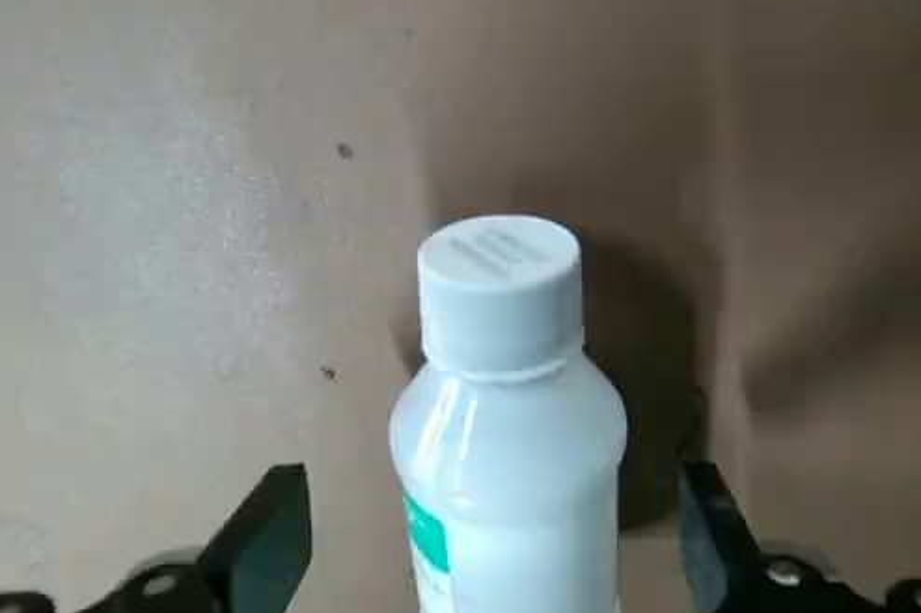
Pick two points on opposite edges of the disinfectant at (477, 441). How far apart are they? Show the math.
Real size ~ 4.4 cm
Endpoints: (390, 441), (625, 441)
Apparent size = 625 - 390 = 235 px
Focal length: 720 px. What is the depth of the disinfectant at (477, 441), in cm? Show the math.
Depth = focal length * real size / apparent size = 720 * 4.4 / 235 = 13.5 cm
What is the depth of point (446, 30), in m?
0.132
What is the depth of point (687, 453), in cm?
16.6
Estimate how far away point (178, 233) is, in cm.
15.7
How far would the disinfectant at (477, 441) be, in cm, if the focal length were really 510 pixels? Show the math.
Depth = focal length * real size / apparent size = 510 * 4.4 / 235 = 9.5 cm
